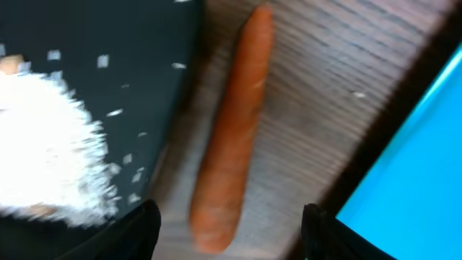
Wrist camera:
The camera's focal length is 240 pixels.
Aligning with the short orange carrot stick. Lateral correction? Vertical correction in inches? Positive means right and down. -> [0.0, -0.6]
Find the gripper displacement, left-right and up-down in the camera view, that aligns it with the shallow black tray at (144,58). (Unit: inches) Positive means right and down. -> [-1.8, -2.0]
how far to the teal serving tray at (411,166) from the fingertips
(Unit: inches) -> 3.9
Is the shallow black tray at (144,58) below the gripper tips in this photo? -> no
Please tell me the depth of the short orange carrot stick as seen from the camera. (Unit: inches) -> 4.8
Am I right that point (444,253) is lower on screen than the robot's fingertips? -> yes
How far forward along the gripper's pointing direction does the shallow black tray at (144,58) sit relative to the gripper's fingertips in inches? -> 2.2
